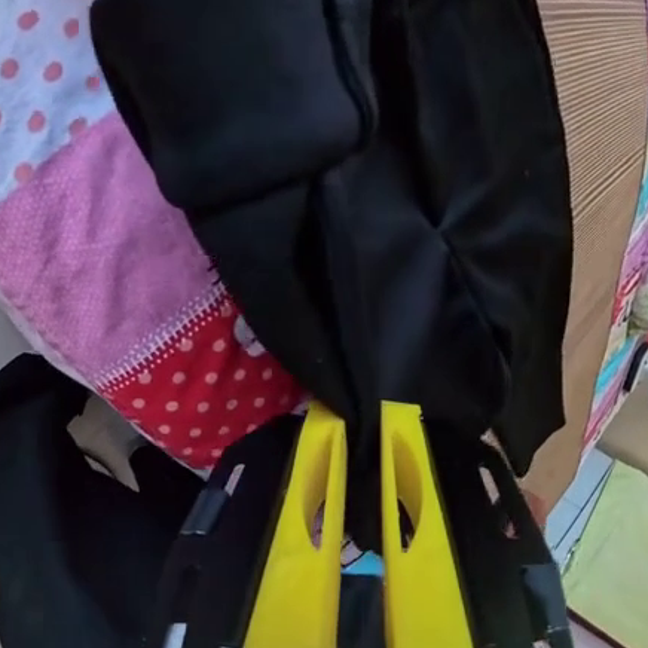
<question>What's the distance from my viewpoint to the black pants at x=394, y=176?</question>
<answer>It's about 11.8 inches away.</answer>
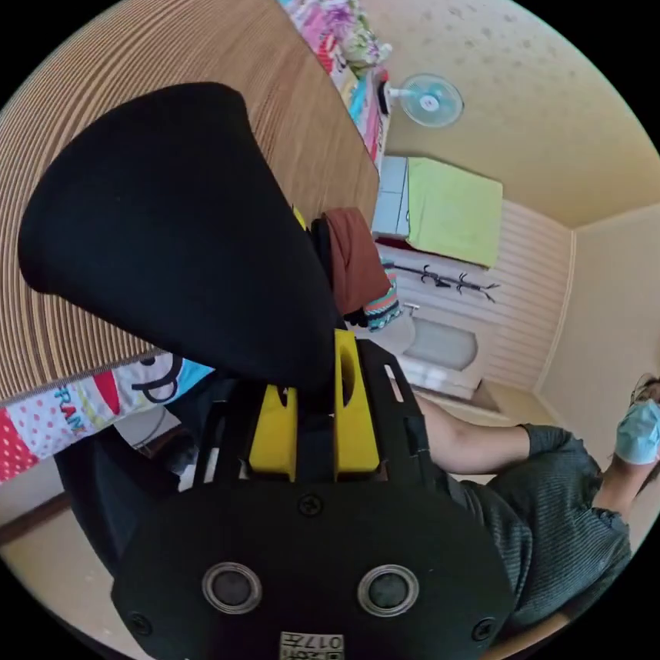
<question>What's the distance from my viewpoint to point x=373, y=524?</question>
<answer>It's about 1.6 inches away.</answer>
